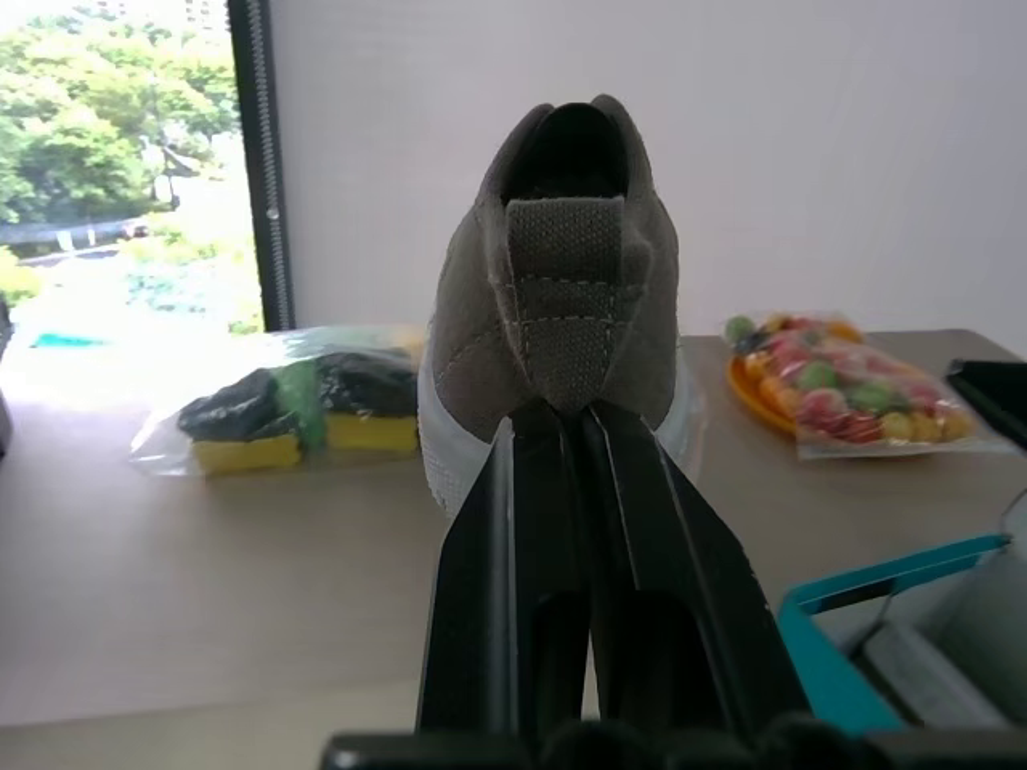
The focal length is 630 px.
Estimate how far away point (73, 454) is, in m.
0.445
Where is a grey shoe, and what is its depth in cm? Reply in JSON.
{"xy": [557, 284], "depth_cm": 9.3}
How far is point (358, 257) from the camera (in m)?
0.791
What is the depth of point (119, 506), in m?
0.403
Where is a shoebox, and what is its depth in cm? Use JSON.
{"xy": [907, 642], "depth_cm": 29.4}
